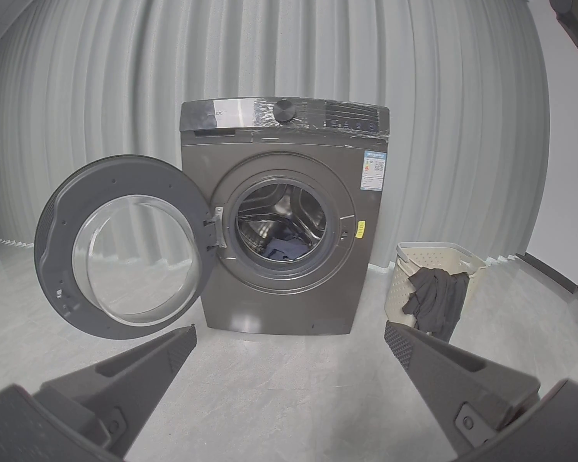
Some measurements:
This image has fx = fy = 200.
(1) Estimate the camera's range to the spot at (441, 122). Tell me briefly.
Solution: Seen from the camera, the spot at (441, 122) lies at a depth of 944 mm.
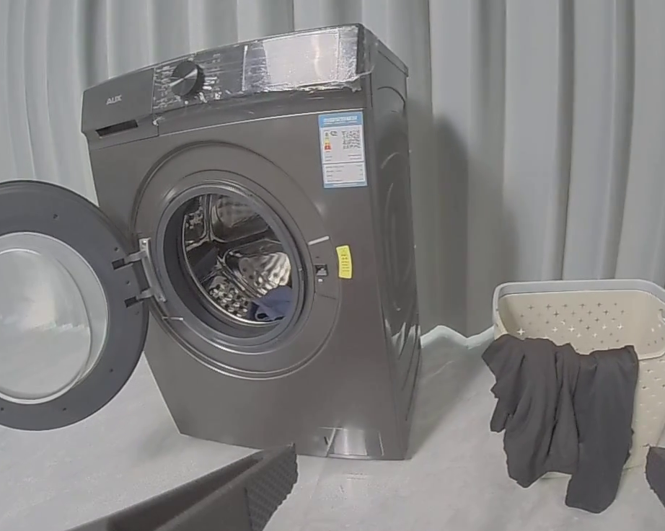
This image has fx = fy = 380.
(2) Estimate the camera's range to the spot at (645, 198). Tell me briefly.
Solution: Seen from the camera, the spot at (645, 198) lies at a depth of 858 mm.
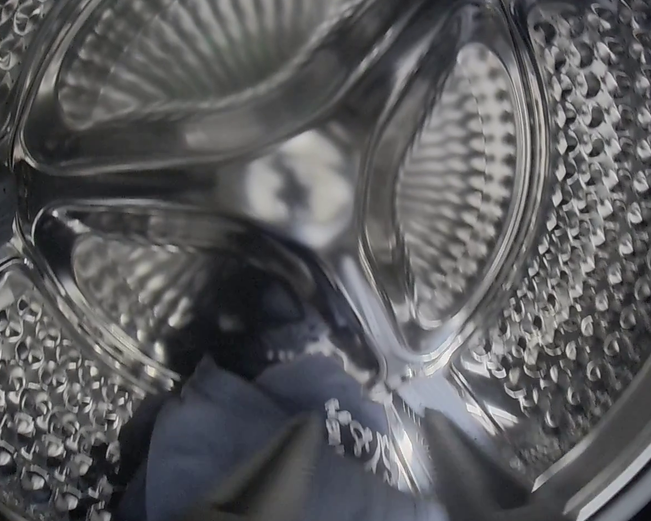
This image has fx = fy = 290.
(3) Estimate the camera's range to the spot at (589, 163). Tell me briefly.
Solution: Seen from the camera, the spot at (589, 163) lies at a depth of 183 mm.
